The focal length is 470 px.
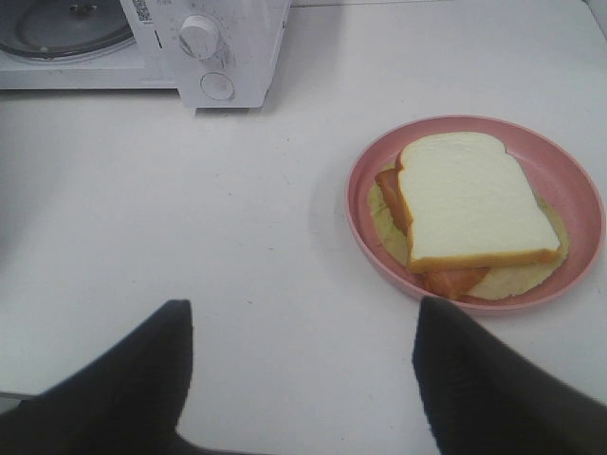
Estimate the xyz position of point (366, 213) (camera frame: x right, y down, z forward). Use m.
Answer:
(0.055, 0.004, 0.422)

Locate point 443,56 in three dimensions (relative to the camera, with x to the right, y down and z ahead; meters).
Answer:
(0.171, -0.189, 0.587)

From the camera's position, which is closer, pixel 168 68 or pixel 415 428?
pixel 415 428

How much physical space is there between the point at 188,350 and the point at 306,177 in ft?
1.220

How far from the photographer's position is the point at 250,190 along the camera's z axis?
47.6cm

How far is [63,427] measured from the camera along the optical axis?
0.214 ft

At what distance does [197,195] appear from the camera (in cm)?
47.9

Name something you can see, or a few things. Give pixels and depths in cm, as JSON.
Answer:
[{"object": "sandwich", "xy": [469, 204], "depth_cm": 37.6}, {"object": "plate", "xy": [564, 180], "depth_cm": 42.2}]

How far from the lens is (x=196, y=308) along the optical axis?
0.398 metres

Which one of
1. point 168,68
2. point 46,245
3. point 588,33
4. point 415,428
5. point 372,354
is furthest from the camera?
point 588,33

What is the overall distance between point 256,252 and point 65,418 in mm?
360

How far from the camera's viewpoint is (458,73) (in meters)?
0.563

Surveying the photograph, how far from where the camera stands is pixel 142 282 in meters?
0.419

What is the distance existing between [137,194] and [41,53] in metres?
0.231

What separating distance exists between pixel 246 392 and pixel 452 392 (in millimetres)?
280

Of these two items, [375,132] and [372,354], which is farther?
[375,132]

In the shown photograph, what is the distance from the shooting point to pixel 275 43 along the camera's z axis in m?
0.571

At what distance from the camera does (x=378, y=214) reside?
1.357ft
